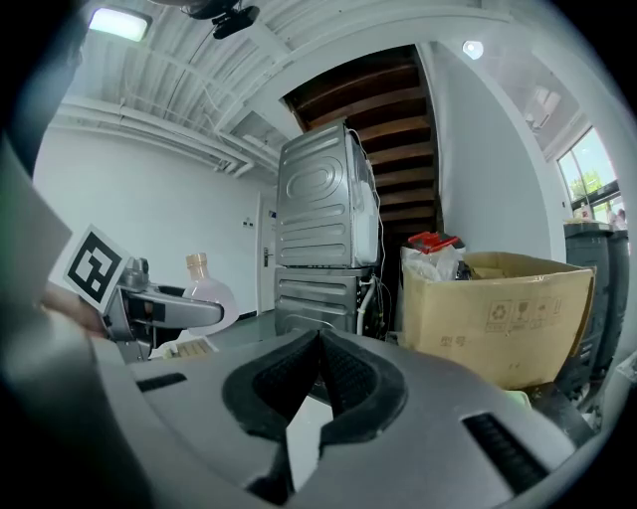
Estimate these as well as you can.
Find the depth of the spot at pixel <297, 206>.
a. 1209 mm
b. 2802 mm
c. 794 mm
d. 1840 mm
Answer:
c
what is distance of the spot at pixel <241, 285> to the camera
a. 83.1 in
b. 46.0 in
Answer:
a
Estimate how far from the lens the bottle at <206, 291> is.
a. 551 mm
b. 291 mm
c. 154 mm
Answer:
c
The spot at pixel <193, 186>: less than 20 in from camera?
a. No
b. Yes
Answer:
a
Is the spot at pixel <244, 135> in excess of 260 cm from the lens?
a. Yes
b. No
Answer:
b
